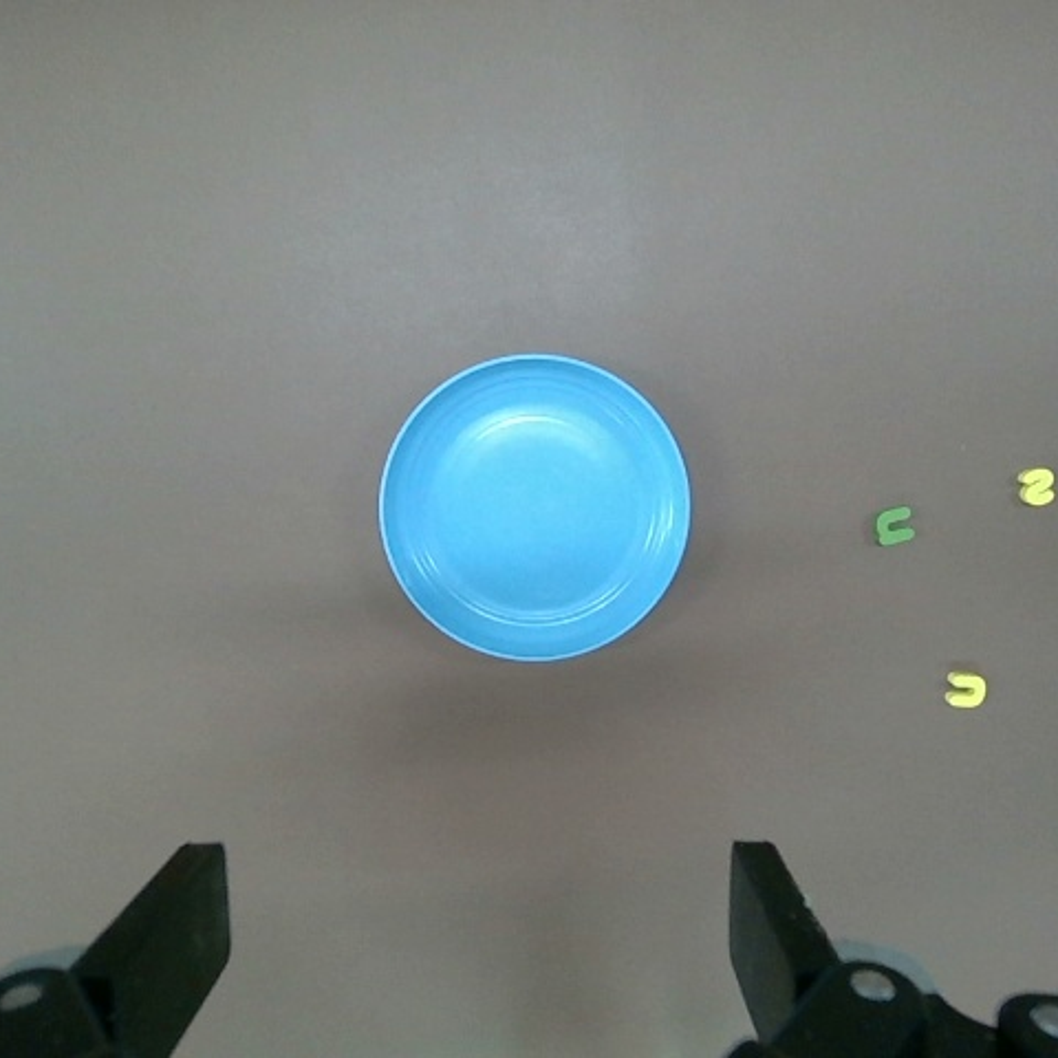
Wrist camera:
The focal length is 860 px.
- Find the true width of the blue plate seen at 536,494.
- 0.196 meters
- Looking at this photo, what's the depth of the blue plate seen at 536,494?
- 0.562 meters
